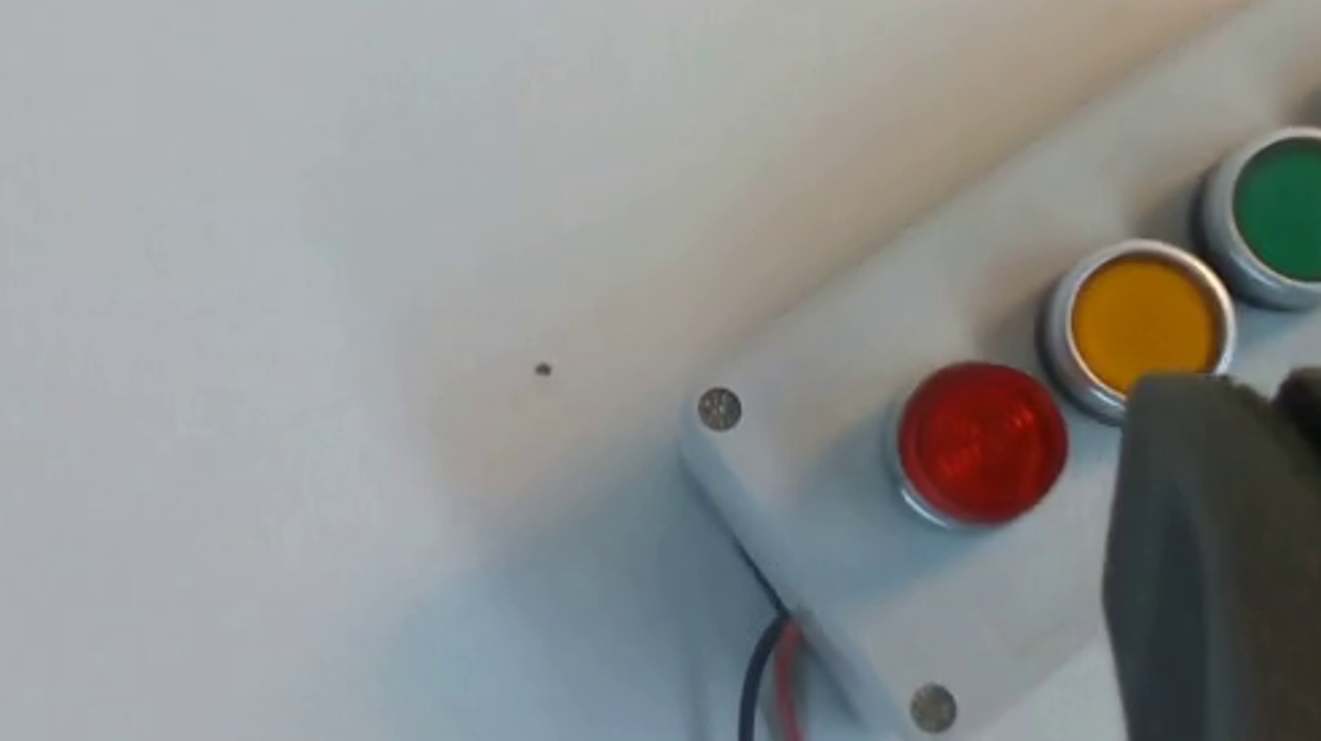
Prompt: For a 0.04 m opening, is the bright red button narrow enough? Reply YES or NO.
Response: YES

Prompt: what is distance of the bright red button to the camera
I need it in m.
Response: 0.248 m

